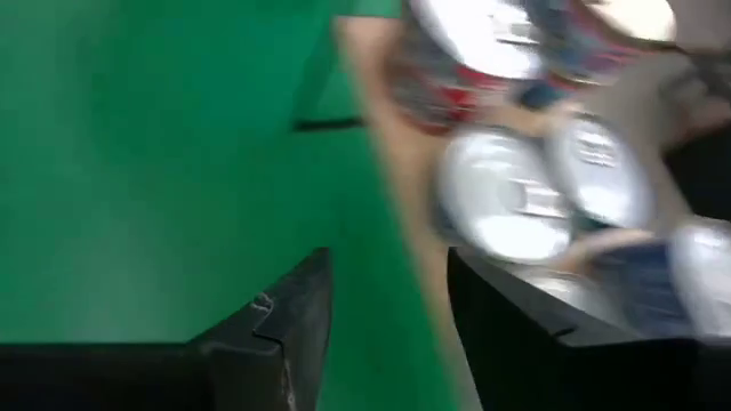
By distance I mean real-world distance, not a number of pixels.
Measured point to point, point 234,38 and point 364,223 are 0.240 m apart.
The range from the camera to point 223,186 is 0.332 m.
The direct distance between point 699,80 and point 223,186 works out to 3.374 m.
The depth of point 234,38 is 0.392 m.
